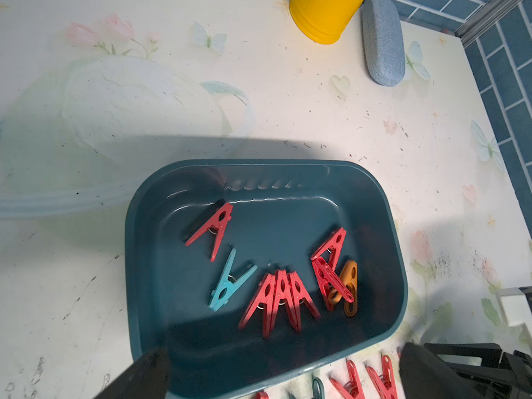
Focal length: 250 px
To push the teal clothespin @ 226,288 away from the orange clothespin @ 349,274, which side of the teal clothespin @ 226,288 does my hand go on, left or right, from the camera's view?
(a) right (b) left
(a)
Which direction, as seen by the camera, would carry the teal clothespin @ 226,288 away from the orange clothespin @ 349,274 rather than toward it: left or right?
(a) left (b) right
(a)
